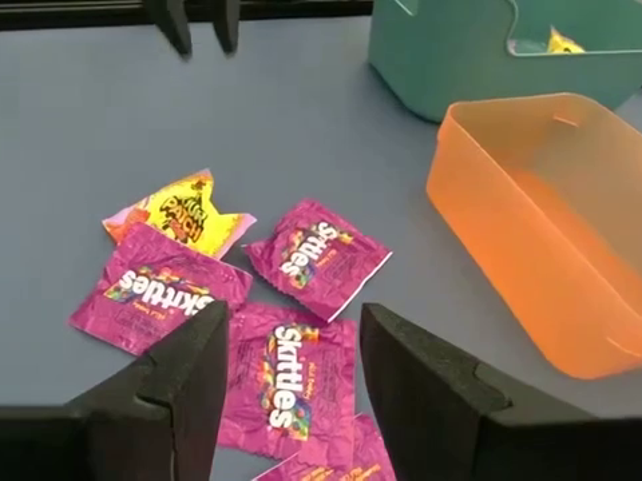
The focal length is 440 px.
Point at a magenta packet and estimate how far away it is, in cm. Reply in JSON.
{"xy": [316, 259], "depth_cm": 27.1}
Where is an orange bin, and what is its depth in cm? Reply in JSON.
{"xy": [557, 187], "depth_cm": 33.9}
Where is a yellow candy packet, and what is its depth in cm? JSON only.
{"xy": [179, 211], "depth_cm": 27.6}
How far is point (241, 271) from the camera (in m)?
0.255
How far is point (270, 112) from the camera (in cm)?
38.4
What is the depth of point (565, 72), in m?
0.357
